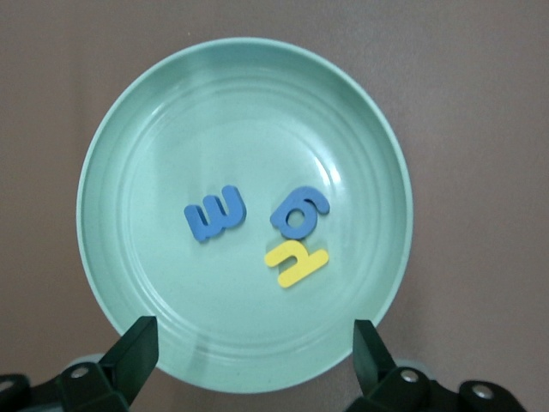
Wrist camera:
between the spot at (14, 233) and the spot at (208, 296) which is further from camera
the spot at (14, 233)
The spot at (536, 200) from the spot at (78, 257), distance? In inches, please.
approximately 11.6 inches
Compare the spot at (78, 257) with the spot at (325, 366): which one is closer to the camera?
the spot at (325, 366)
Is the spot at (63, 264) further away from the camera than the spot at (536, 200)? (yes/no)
yes
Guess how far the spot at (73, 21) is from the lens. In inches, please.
approximately 9.5 inches
